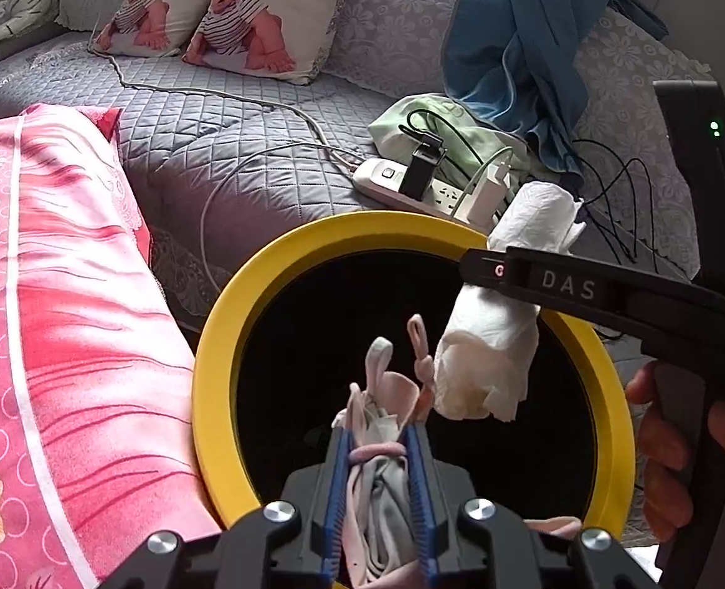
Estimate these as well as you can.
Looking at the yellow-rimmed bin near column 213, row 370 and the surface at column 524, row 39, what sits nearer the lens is the yellow-rimmed bin near column 213, row 370.
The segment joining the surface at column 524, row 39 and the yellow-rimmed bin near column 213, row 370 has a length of 77.5 centimeters.
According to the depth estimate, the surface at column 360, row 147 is 56.5 centimeters from the camera.
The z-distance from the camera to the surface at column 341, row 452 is 9.8 centimeters.
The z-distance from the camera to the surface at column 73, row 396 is 11.6 centimeters.
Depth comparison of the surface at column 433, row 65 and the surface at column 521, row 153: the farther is the surface at column 433, row 65.
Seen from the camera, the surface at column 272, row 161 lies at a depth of 47.1 centimeters.
